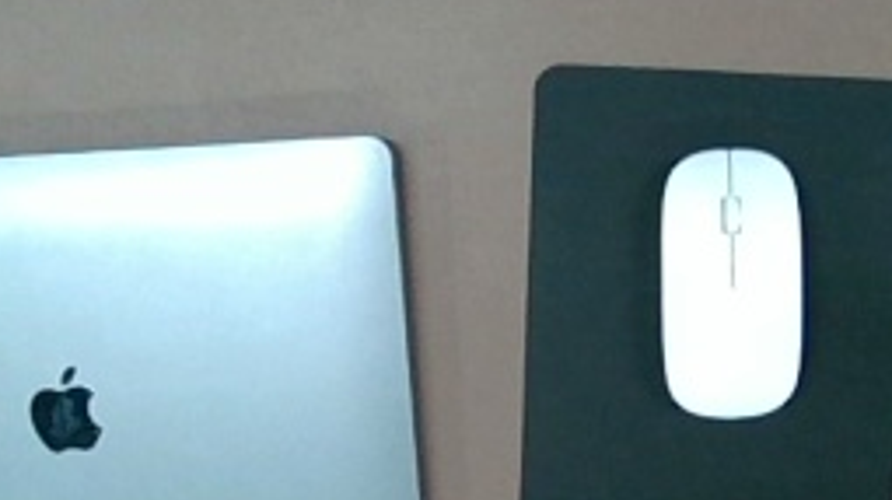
Moving a pointer leftward across the image, is the mouse at (729, 197) reached after the silver laptop at (61, 396)?
[A] yes
[B] no
Answer: B
Which way should the gripper drift, left or right, to steer clear of the silver laptop at (61, 396)?
[A] left
[B] right
Answer: B
With only a small cloth at hand, which would be easier to cover completely, the silver laptop at (61, 396) or the mouse at (729, 197)?
[A] the silver laptop
[B] the mouse
Answer: B
Suppose the image is rotated 180 degrees. Which of the mouse at (729, 197) or the silver laptop at (61, 396) would end up nearer the bottom edge?
[A] the mouse
[B] the silver laptop
Answer: A
